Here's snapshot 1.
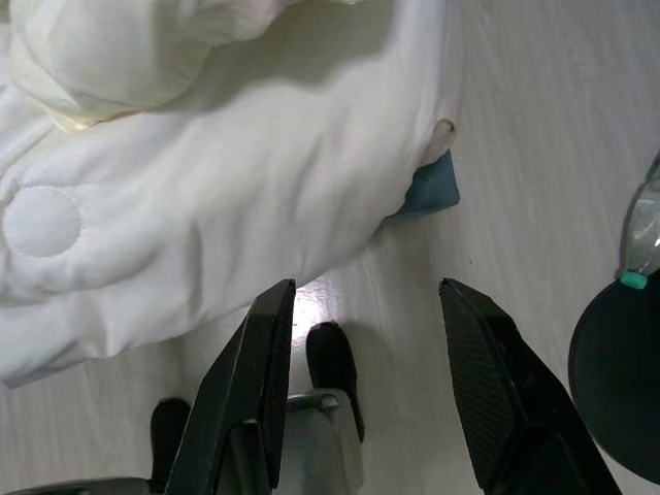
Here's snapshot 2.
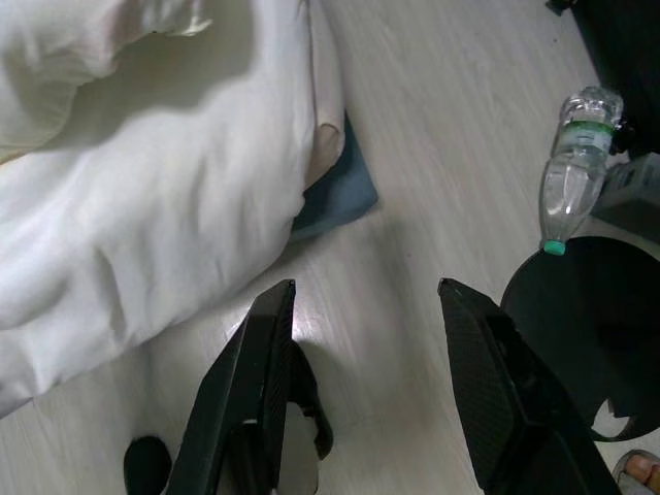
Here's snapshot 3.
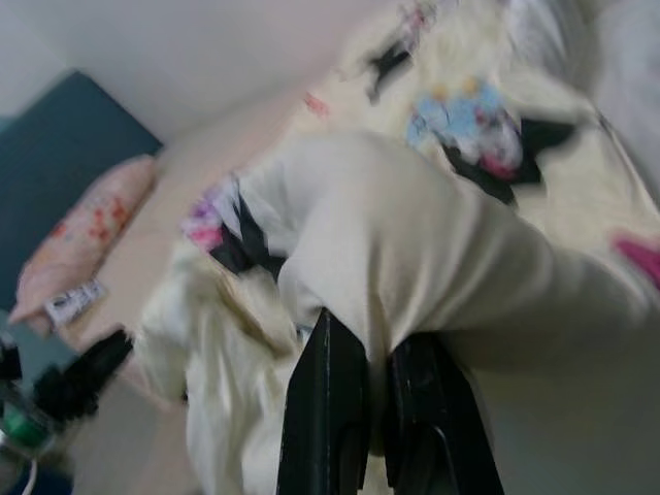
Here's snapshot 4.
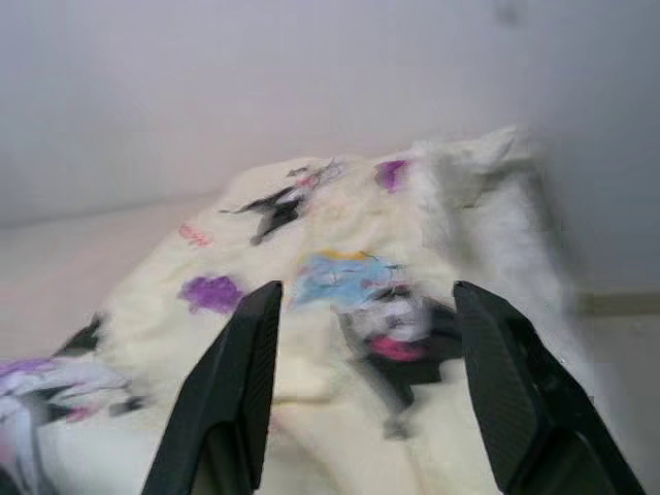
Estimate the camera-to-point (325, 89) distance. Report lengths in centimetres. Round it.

80 cm

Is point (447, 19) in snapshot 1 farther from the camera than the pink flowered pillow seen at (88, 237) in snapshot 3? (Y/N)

N

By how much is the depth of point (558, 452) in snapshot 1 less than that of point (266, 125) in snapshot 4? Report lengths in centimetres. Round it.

79 cm

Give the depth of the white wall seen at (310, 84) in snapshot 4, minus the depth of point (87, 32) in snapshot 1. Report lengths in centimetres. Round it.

67 cm

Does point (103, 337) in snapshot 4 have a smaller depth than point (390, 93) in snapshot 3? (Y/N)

Y

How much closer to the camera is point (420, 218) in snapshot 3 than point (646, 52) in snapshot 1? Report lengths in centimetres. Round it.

49 cm

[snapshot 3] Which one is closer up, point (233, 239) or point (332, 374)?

point (332, 374)

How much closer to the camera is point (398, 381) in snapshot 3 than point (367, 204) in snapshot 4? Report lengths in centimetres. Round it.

53 cm

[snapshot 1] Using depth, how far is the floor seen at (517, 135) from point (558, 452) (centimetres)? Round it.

59 cm

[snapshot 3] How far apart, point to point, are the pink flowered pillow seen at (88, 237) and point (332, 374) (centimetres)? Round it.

130 cm

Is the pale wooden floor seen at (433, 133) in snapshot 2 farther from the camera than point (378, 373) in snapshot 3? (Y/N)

Y

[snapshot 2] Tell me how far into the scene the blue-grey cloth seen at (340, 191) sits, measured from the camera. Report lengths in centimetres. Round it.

44 cm

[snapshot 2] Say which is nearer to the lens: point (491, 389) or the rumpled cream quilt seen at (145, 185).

point (491, 389)

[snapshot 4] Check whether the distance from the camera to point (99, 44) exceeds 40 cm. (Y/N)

Y

